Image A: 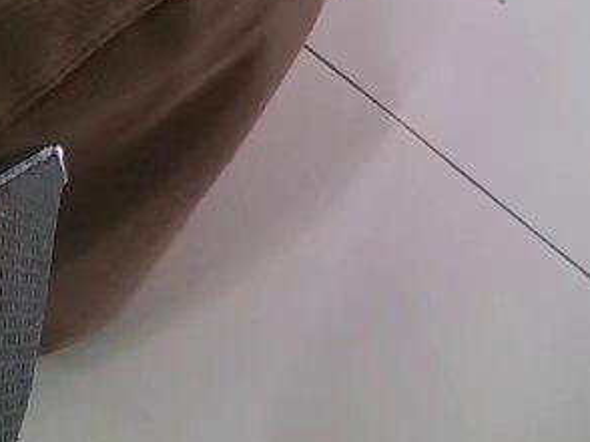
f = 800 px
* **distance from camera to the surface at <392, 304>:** 229 mm
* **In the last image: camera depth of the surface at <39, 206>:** 90 mm
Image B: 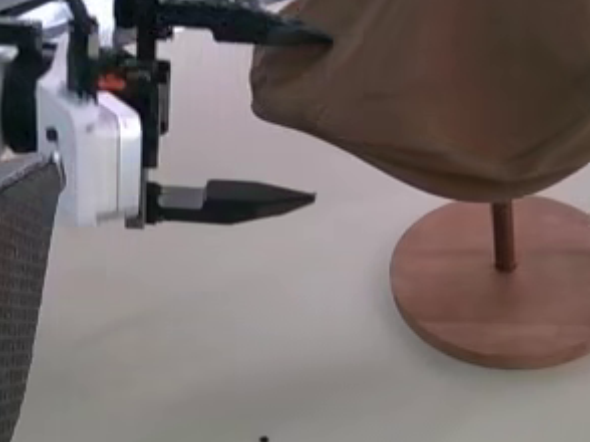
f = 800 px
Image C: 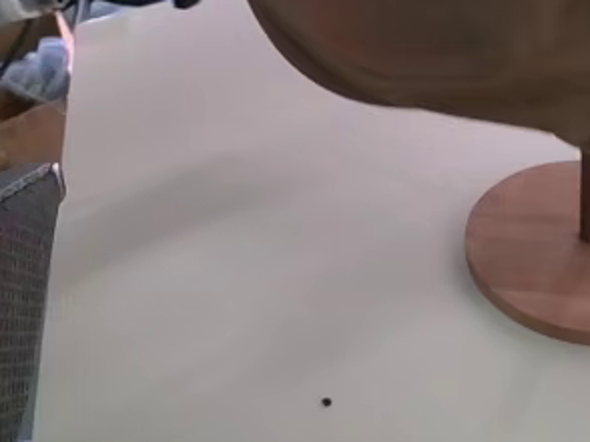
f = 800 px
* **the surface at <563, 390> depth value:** 403 mm
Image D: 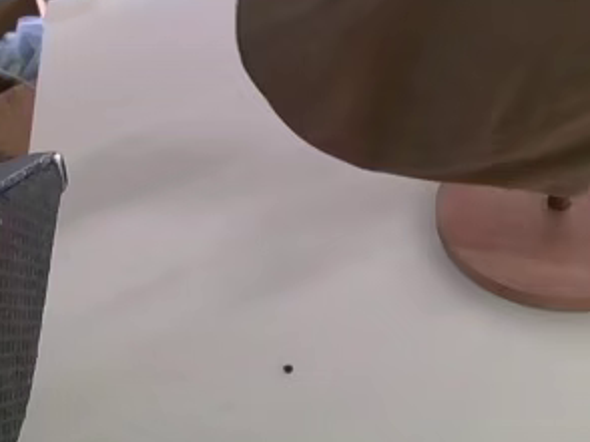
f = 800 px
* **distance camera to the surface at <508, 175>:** 334 mm
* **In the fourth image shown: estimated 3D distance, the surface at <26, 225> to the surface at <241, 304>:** 369 mm
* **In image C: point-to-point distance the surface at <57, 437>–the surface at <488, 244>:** 263 mm
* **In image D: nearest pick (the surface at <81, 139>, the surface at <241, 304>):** the surface at <241, 304>
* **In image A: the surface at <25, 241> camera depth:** 86 mm
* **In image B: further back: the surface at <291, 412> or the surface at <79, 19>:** the surface at <291, 412>
